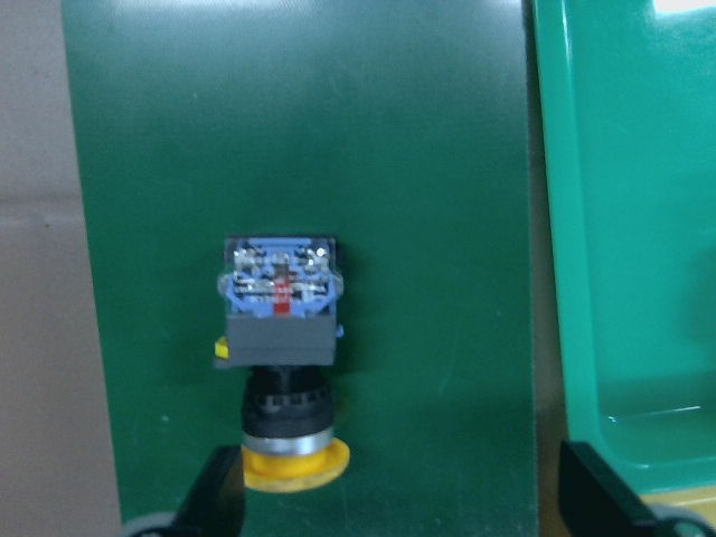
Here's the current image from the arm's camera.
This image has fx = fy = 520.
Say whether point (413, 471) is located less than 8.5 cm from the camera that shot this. no
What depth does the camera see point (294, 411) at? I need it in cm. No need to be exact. I'd estimate 15 cm.
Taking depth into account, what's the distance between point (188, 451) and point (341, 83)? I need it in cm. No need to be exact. Estimated: 13 cm.
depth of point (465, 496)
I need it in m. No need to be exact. It's 0.18 m away.
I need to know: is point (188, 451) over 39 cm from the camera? no
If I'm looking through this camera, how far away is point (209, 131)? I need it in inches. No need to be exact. Approximately 6 in.
